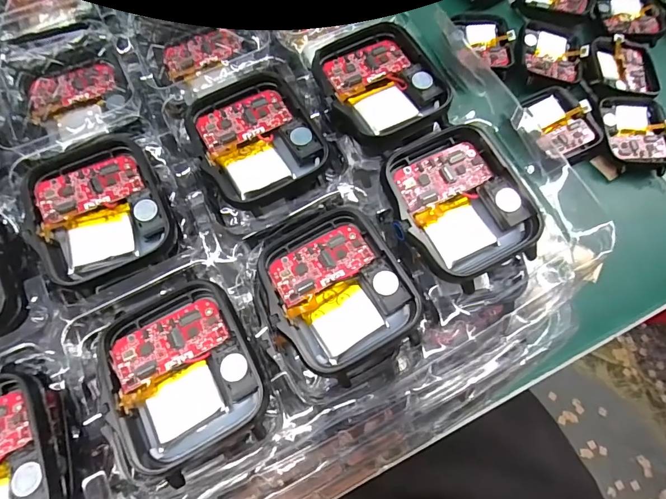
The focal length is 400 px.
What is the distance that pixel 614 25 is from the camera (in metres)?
0.248

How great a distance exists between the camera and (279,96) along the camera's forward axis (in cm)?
13.8

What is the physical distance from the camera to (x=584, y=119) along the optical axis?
219 millimetres

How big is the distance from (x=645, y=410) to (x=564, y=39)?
1.010 m

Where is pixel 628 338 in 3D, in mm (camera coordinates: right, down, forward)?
(729, 218, 983)

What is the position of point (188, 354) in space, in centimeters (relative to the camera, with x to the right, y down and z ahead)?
(-4.0, 2.9, 11.0)

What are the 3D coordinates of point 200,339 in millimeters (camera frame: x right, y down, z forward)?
(-37, 25, 111)

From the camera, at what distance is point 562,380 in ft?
2.995

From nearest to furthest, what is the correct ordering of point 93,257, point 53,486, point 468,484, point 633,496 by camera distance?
point 53,486 < point 93,257 < point 468,484 < point 633,496

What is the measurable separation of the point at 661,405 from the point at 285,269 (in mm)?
1168

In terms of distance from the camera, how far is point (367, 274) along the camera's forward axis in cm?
11.7

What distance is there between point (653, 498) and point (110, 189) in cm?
117.0

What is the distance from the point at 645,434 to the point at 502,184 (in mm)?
1089

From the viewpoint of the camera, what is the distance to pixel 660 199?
0.702 feet

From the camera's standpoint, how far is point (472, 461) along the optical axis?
242 mm

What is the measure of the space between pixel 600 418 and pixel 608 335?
90.5cm

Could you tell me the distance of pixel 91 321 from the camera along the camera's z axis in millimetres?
112

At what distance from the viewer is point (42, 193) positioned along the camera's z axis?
123 mm

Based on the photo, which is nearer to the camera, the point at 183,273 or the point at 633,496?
the point at 183,273

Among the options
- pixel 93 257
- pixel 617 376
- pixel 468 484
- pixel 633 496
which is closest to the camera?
pixel 93 257

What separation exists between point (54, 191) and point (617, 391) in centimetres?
114.2

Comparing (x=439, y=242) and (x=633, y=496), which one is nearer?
(x=439, y=242)

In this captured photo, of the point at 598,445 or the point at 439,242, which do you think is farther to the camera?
the point at 598,445
